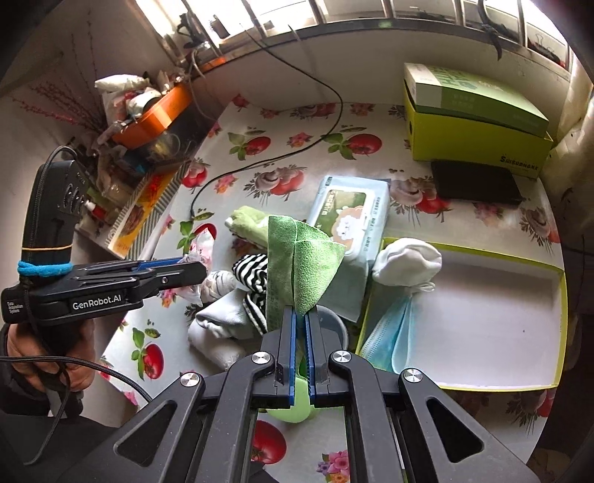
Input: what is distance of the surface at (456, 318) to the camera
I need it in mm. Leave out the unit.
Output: 209
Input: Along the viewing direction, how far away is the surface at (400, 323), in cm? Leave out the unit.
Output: 21
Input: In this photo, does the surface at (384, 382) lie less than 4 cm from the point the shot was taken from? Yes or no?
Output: No.
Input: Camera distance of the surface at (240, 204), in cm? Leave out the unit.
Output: 41
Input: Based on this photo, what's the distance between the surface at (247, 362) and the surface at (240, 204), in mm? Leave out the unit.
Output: 372
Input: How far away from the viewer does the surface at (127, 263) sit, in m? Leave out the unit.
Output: 0.17
